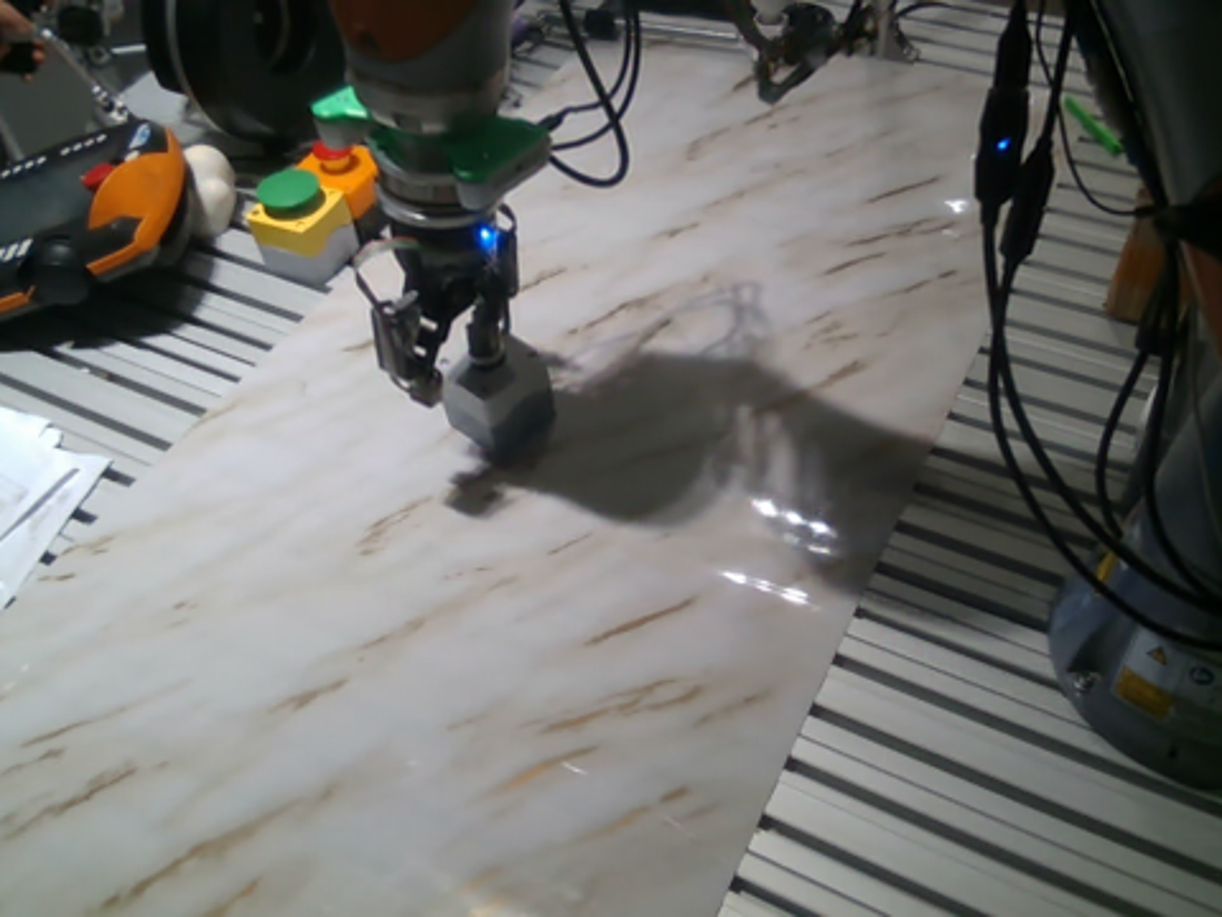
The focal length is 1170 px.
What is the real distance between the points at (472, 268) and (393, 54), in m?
0.177
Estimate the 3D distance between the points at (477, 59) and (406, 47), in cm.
4.4
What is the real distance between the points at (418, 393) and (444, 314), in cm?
7.1
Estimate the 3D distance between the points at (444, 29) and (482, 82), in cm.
5.0
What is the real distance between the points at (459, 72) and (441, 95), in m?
0.019
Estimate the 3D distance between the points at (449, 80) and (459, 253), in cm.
14.0
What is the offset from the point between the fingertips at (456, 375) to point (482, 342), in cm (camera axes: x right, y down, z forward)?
1.7, -2.9, 1.7
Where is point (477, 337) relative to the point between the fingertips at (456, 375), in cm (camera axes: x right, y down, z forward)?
1.3, -3.3, 1.7
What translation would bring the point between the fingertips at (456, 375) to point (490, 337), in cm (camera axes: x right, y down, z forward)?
2.5, -3.2, 0.8
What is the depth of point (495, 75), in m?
0.733
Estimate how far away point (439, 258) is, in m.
0.822
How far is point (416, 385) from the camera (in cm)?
89.9
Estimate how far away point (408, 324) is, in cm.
83.6
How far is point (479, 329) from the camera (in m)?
0.958
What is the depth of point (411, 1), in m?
0.663
